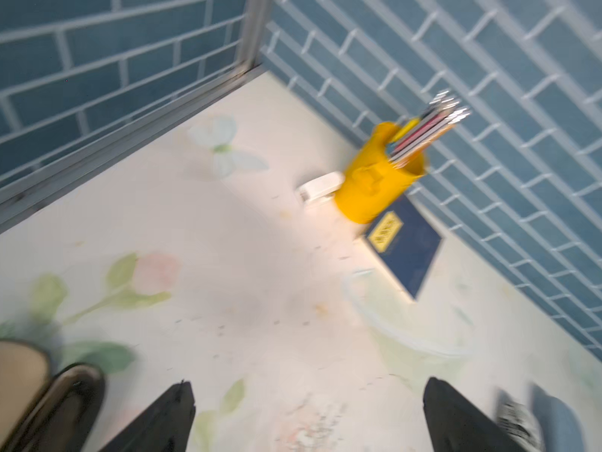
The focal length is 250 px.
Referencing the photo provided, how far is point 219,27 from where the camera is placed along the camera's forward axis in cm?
42.9

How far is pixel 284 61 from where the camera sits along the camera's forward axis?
0.53 meters

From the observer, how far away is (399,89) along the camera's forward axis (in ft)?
1.53

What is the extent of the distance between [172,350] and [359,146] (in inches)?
19.13

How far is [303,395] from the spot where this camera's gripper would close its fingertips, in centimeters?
21.0

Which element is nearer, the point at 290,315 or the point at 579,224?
the point at 290,315

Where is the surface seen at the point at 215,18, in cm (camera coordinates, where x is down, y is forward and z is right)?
(-29.7, 41.3, -13.0)

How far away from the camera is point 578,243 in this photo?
0.47 m

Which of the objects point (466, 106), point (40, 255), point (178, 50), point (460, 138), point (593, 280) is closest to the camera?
point (40, 255)

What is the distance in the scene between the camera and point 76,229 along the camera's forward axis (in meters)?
0.25

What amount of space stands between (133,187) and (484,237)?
65.7 centimetres

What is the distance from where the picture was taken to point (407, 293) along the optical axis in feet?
1.28

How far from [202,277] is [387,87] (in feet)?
1.44

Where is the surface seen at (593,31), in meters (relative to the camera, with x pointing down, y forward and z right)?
(-0.231, 0.329, 0.374)

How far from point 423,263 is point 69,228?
1.597ft

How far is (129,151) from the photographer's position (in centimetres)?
33.4

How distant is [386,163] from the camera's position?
0.33 meters

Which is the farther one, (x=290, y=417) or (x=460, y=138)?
(x=460, y=138)

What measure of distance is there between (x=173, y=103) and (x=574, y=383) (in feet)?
3.04

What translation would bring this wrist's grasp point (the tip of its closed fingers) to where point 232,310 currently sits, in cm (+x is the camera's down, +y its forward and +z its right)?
(3.2, 18.5, -7.8)

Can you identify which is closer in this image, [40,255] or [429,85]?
[40,255]

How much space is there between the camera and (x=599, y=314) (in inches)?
20.94

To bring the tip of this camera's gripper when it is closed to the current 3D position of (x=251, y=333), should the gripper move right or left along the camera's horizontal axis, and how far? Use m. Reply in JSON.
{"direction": "left", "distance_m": 0.056}

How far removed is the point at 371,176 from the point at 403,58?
22.7 cm

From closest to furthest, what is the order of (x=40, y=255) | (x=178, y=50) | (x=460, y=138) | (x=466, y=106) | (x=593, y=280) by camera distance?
(x=40, y=255), (x=178, y=50), (x=466, y=106), (x=460, y=138), (x=593, y=280)

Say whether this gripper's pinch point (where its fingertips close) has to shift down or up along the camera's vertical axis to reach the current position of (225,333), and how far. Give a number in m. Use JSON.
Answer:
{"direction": "down", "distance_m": 0.050}

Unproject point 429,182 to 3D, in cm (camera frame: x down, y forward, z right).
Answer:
(-8.4, 53.7, 27.5)
